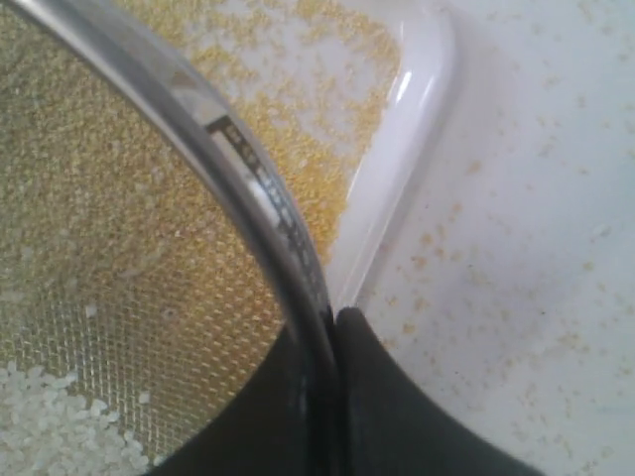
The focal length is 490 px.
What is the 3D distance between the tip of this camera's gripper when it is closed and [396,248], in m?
0.077

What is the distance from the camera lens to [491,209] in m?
0.182

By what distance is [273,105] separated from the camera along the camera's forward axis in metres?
0.166

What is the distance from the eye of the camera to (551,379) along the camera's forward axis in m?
0.196

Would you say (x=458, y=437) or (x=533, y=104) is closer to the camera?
(x=458, y=437)

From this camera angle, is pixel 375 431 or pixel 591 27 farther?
pixel 591 27

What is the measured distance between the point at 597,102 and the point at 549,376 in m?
0.106

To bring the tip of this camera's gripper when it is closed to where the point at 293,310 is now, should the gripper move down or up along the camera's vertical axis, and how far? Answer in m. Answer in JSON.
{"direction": "up", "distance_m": 0.018}

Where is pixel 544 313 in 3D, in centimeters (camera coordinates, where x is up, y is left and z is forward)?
(-3.7, -8.8, 19.0)

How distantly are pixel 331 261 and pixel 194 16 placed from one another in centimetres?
9.5

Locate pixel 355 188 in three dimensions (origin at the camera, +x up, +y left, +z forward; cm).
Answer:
(1.0, -1.4, 17.4)

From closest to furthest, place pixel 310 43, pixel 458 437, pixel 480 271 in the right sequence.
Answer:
pixel 458 437, pixel 310 43, pixel 480 271

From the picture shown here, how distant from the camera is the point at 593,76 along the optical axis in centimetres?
17.1

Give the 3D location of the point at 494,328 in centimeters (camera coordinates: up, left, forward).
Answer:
(-4.3, -7.0, 19.2)

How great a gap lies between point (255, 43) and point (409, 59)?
5.2cm

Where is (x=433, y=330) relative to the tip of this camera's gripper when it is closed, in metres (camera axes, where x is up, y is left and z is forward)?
(-0.011, -0.045, 0.074)

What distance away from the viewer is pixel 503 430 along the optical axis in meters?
0.202

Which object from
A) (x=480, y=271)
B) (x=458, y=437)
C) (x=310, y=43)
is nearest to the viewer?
(x=458, y=437)

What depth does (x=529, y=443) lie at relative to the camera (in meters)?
0.202

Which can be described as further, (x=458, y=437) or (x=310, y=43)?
(x=310, y=43)

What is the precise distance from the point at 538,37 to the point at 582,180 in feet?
0.176

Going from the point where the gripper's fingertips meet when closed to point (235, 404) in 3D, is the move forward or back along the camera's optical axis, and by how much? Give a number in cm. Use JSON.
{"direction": "back", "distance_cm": 4.1}

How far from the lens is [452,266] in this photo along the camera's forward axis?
18.8 centimetres

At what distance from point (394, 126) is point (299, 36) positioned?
4.5 centimetres

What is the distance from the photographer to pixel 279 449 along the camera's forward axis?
0.064 meters

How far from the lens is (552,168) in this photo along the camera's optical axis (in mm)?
178

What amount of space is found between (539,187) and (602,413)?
0.097 m
